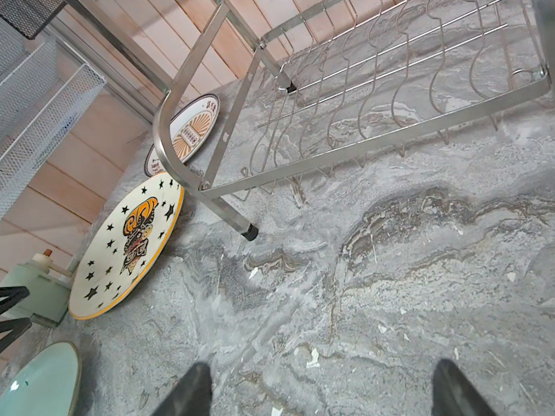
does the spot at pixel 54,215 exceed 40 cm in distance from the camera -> Yes
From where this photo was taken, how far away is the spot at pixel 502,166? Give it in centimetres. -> 26.8 cm
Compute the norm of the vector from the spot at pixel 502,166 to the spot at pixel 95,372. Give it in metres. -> 0.489 m
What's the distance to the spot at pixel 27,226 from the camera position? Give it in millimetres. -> 752 mm
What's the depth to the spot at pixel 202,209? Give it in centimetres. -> 52.5 cm
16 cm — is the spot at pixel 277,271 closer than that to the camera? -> No
